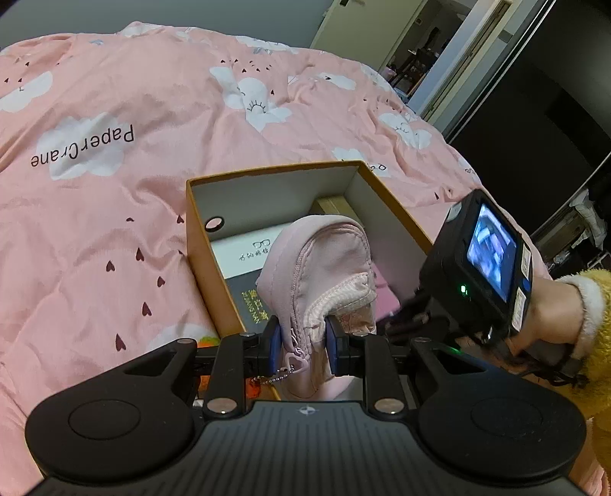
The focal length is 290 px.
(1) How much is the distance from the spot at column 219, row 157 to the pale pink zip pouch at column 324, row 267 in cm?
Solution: 26.9 centimeters
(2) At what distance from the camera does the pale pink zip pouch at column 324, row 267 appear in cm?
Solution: 13.9 centimeters
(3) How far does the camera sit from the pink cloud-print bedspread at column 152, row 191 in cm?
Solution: 30.3 centimeters
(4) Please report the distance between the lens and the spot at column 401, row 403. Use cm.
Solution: 6.1 centimeters
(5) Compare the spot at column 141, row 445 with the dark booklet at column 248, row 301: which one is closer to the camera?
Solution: the spot at column 141, row 445
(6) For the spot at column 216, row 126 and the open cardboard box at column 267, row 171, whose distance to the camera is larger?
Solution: the spot at column 216, row 126
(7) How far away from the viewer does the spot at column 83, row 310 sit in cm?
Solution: 19.5 centimeters
